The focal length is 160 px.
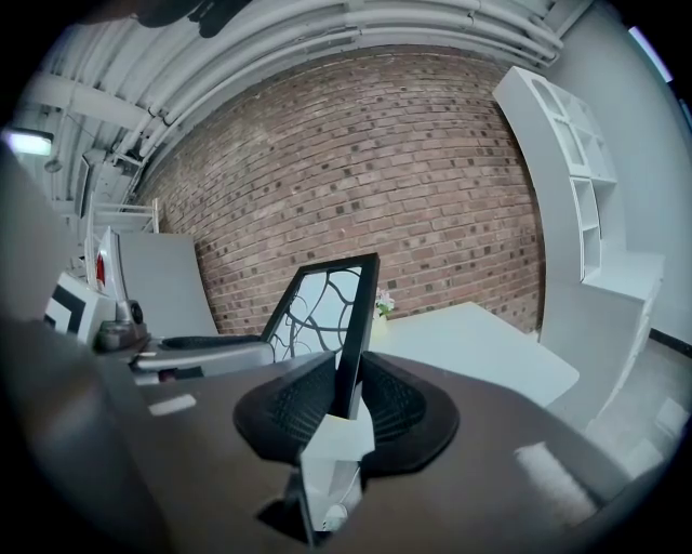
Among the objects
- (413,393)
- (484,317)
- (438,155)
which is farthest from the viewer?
(438,155)

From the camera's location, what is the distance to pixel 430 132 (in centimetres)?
62.5

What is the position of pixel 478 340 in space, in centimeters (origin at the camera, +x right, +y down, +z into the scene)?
(42.3, 22.0, 42.8)

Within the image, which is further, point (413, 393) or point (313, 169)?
point (313, 169)

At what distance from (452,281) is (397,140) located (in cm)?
75.4

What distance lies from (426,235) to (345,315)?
71.8 centimetres

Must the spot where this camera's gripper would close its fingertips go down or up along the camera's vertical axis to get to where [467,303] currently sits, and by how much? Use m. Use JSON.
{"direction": "down", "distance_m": 0.098}

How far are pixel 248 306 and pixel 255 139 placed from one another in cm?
101.9

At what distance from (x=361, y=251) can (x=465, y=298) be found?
58.5cm

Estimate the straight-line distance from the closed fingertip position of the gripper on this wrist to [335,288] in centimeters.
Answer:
6.0

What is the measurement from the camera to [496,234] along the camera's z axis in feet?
2.165

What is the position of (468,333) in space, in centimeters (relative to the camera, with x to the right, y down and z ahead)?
(42.0, 21.3, 47.7)

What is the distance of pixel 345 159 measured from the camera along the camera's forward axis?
702 mm

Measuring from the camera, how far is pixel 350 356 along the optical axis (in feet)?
0.368

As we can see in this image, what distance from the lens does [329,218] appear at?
0.756 meters

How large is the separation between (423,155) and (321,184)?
522mm

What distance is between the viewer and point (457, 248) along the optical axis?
70.1cm

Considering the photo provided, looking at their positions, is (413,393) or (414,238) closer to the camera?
(413,393)

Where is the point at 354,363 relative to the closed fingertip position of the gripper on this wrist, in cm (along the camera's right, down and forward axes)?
(1.1, 1.2, 0.2)

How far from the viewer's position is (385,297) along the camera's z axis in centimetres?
64.9

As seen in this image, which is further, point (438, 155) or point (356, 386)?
point (438, 155)

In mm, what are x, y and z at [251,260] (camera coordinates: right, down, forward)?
(-550, -72, 840)

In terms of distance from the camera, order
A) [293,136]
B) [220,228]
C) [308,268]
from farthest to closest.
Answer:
[220,228], [293,136], [308,268]

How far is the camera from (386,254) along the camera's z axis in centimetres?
75.0

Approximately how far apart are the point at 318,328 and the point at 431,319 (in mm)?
675

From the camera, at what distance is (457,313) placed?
2.092ft

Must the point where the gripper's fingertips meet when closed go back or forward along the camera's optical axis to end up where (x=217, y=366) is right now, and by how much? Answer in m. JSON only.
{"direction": "back", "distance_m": 0.027}
